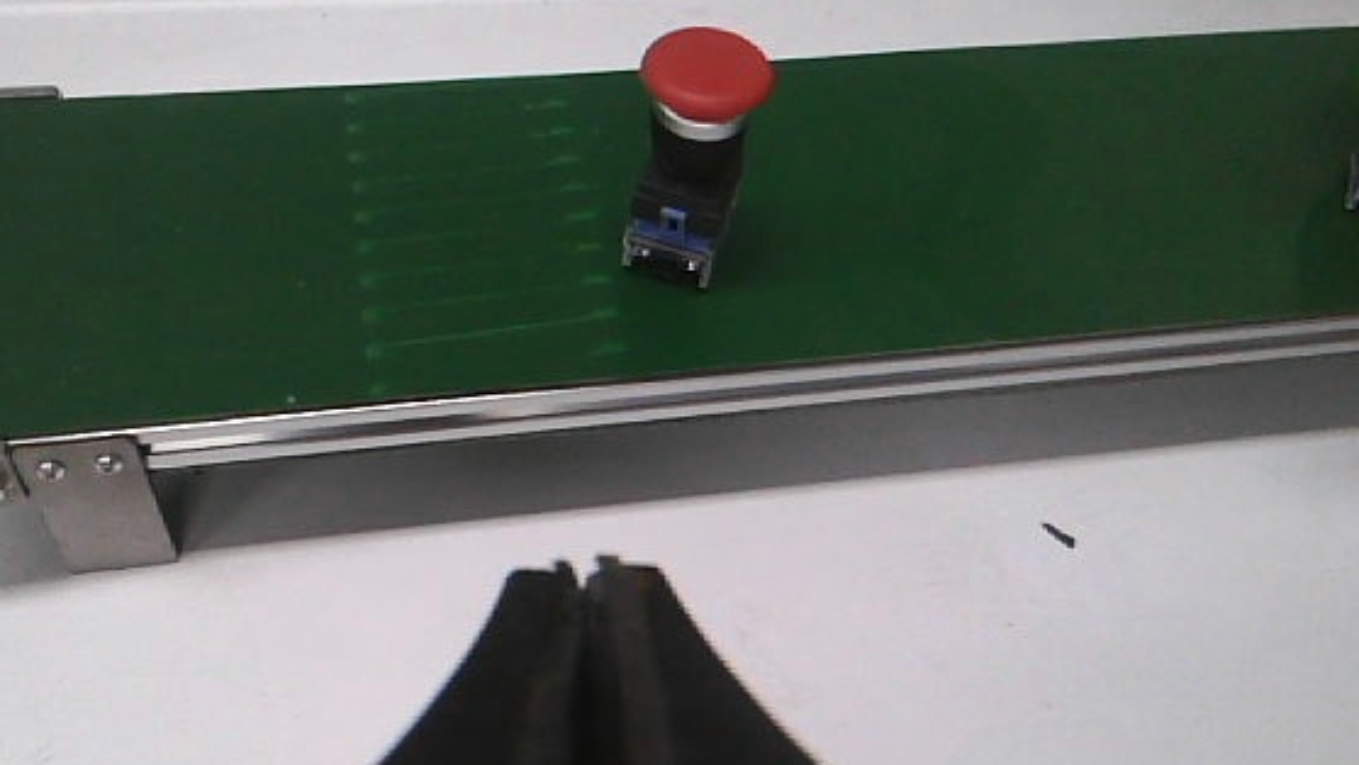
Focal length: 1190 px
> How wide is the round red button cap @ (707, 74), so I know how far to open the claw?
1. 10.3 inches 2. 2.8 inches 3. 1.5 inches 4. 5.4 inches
3
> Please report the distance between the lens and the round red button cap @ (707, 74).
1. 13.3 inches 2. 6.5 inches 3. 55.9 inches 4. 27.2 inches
1
